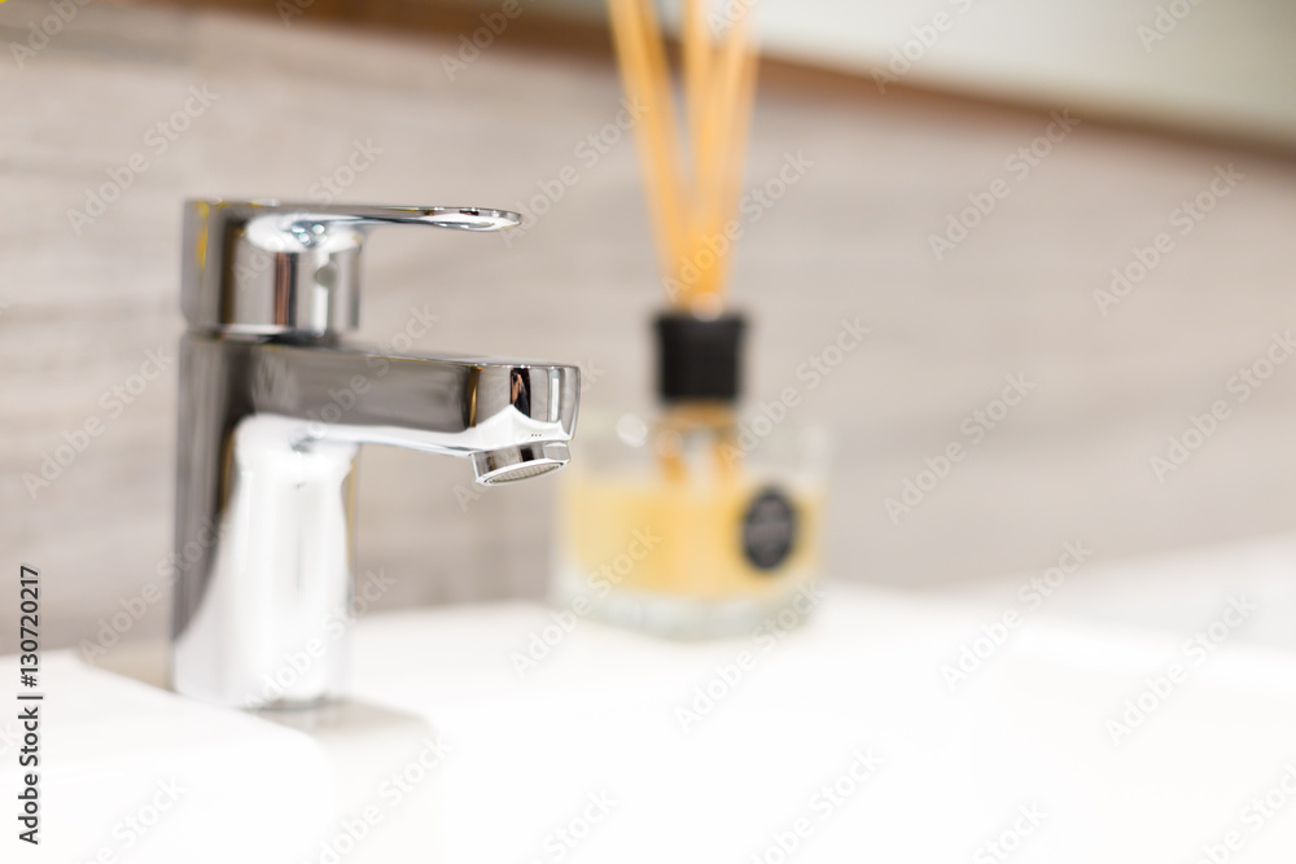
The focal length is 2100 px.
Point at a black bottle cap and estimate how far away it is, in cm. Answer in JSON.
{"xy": [699, 356], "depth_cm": 67.7}
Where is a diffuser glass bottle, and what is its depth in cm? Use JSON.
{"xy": [694, 503], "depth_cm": 67.0}
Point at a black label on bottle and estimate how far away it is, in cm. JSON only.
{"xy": [769, 530], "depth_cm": 68.1}
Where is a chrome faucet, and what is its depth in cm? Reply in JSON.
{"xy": [311, 438], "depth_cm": 55.8}
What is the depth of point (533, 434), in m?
0.525
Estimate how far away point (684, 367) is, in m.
0.678
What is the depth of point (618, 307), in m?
0.750
